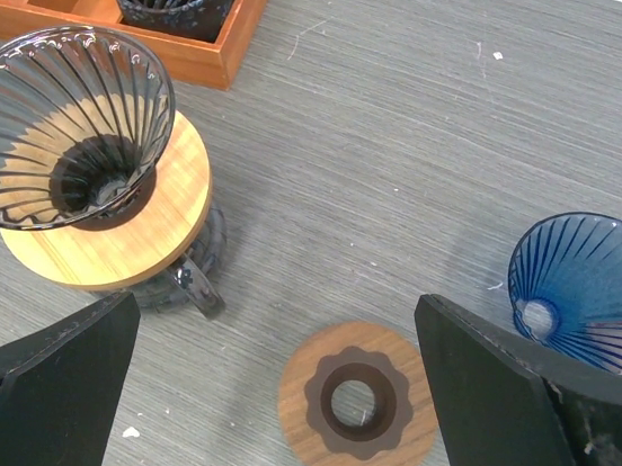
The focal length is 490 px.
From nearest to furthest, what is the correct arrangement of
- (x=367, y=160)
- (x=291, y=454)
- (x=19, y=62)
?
(x=19, y=62)
(x=291, y=454)
(x=367, y=160)

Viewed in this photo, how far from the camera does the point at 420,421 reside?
0.297 m

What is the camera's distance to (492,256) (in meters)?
0.367

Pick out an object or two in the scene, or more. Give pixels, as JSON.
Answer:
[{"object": "blue glass dripper", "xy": [598, 290]}, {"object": "wooden ring", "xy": [357, 402]}]

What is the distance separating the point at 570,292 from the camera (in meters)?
0.329

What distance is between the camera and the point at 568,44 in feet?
1.455

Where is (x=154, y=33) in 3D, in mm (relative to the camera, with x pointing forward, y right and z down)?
(378, -122, -157)

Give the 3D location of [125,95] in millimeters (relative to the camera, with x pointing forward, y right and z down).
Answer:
(248, -96, -71)

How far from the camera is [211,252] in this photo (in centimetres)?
32.7

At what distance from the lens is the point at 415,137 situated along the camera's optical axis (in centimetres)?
40.4

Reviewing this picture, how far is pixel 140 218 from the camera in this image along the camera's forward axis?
0.839 feet

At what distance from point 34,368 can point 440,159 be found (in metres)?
0.356

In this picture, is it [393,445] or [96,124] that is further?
[393,445]

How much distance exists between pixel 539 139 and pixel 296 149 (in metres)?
0.196

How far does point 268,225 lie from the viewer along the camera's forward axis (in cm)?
37.2

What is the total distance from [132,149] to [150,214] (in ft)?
0.133

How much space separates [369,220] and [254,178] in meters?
0.096

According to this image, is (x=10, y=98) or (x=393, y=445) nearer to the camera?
(x=10, y=98)
